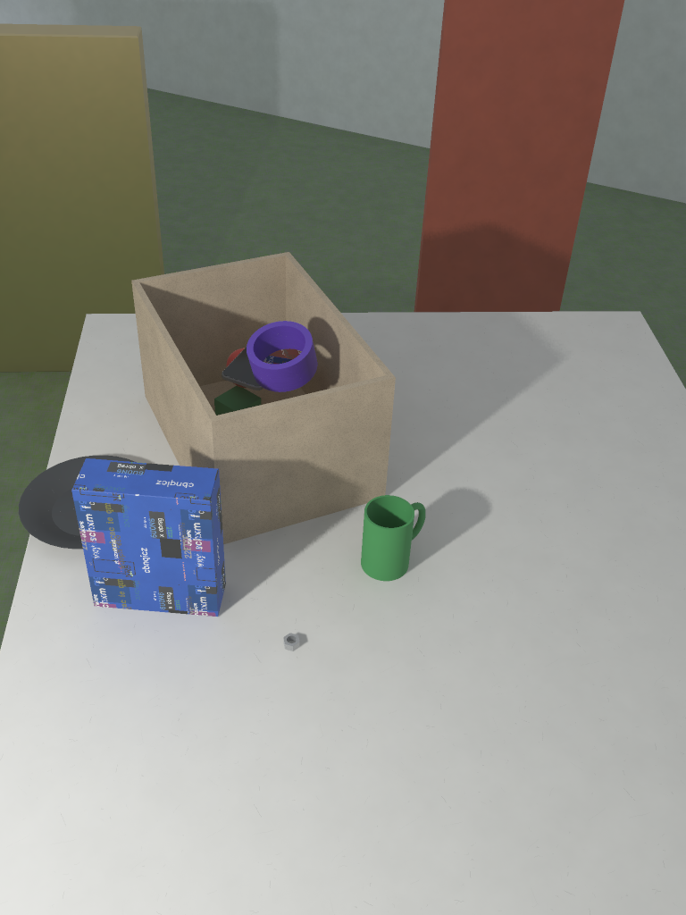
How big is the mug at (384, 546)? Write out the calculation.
Actual size ≈ 11.5 cm
Edge pixels: (376, 578), (399, 497)
Size in the image = √((399 − 376)² + (578 − 497)²) = 84 px
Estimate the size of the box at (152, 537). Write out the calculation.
Actual size ≈ 17.3 cm
Edge pixels: (80, 531), (222, 543)
Size in the image = √((222 − 80)² + (543 − 531)²) = 143 px
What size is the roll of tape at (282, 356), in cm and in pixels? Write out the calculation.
Actual size ≈ 10.6 cm
Edge pixels: (272, 322), (292, 389)
Size in the image = √((292 − 272)² + (389 − 322)²) = 70 px
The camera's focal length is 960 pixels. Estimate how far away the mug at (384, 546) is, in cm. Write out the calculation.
Depth = focal length × actual size ÷ size in the image = 960 × 11.5 ÷ 84 = 131.4 cm
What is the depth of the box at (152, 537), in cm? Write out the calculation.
Depth = focal length × actual size ÷ size in the image = 960 × 17.3 ÷ 143 = 116.1 cm
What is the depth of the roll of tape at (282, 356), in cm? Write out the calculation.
Depth = focal length × actual size ÷ size in the image = 960 × 10.6 ÷ 70 = 145.4 cm
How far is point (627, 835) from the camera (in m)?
1.033
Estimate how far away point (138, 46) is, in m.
2.562
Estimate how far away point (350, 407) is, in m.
1.292
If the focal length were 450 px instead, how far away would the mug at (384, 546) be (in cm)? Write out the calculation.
Depth = focal length × actual size ÷ size in the image = 450 × 11.5 ÷ 84 = 61.6 cm
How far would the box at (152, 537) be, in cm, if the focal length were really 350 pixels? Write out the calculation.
Depth = focal length × actual size ÷ size in the image = 350 × 17.3 ÷ 143 = 42.3 cm
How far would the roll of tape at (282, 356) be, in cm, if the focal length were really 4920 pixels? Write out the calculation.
Depth = focal length × actual size ÷ size in the image = 4920 × 10.6 ÷ 70 = 745.0 cm
